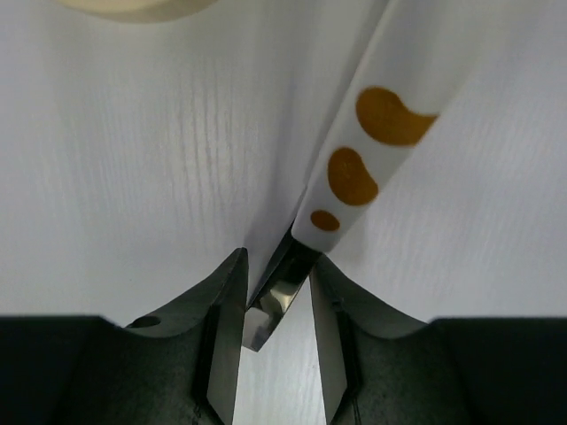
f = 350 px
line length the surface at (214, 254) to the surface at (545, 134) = 14.1 cm
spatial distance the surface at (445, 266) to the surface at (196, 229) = 11.0 cm
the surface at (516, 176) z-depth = 13.5 cm
